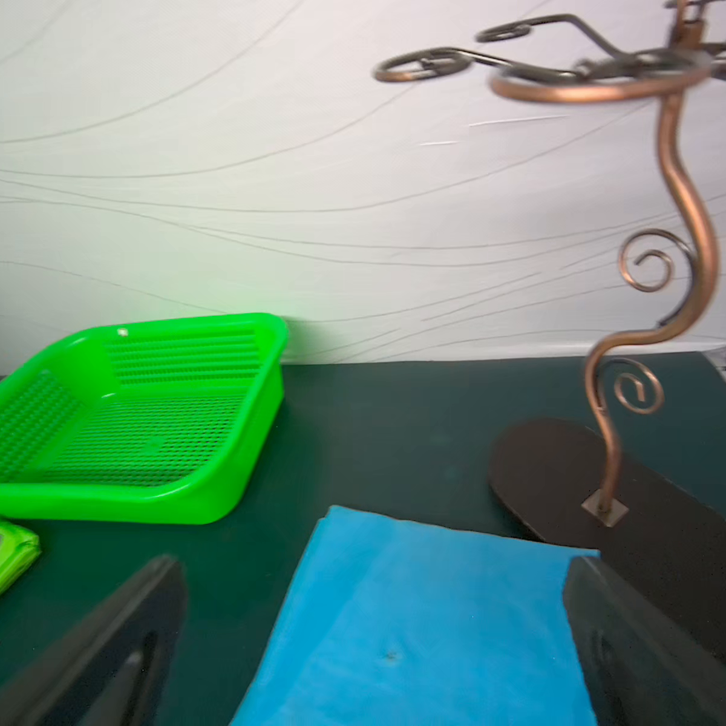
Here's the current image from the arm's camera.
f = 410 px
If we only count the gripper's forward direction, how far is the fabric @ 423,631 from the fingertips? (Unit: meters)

~0.120 meters

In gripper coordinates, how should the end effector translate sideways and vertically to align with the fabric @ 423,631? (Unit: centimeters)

Right by 4.5 centimeters and down by 21.2 centimeters

